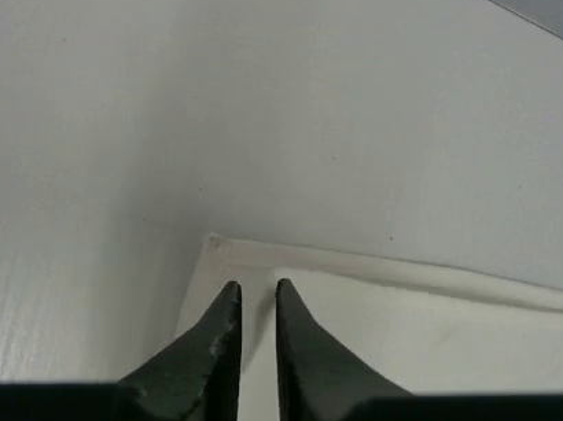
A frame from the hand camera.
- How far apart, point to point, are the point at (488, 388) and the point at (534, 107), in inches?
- Somewhere around 5.6 in.
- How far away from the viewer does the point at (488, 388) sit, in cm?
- Looks like 25.5 cm.
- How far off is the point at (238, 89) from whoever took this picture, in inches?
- The point at (238, 89) sits about 8.7 in away.
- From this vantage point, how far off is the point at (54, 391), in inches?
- 1.5 in, roughly.
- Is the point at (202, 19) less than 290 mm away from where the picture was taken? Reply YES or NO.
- YES
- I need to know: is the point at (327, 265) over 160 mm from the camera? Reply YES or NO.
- YES
